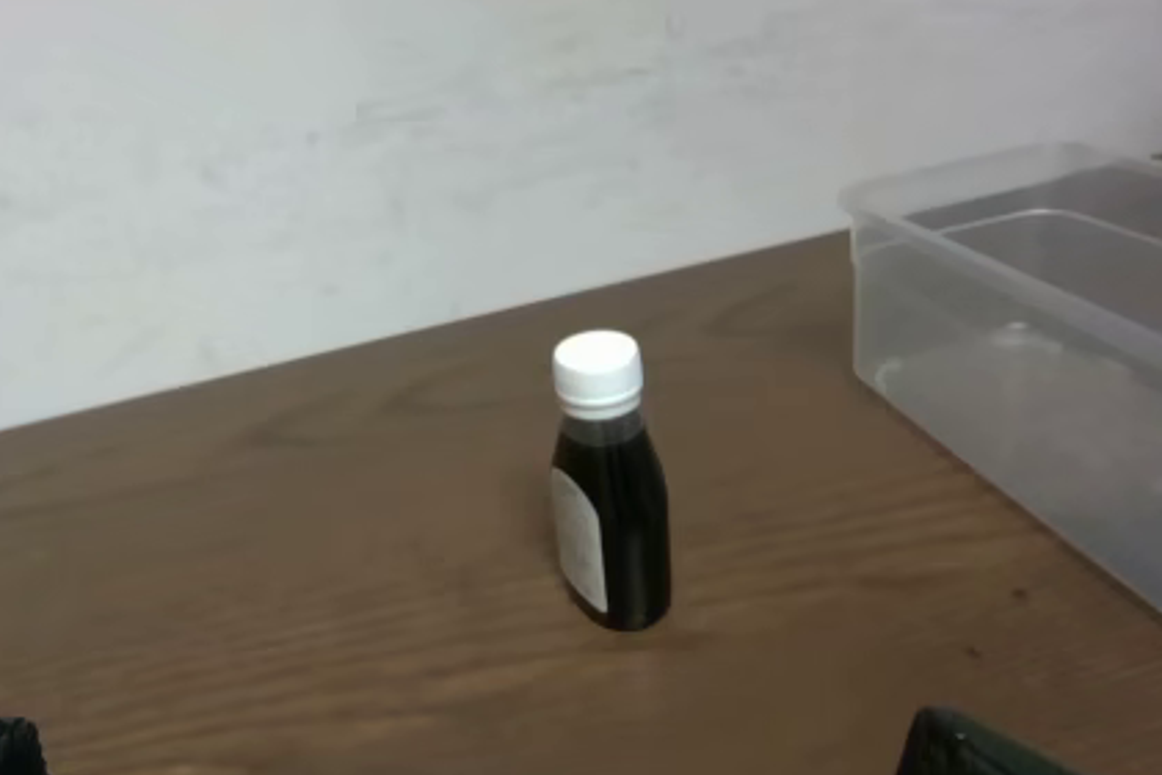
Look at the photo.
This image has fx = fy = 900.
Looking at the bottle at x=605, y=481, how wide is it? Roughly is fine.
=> approx. 4 cm
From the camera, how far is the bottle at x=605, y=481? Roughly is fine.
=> approx. 31 cm
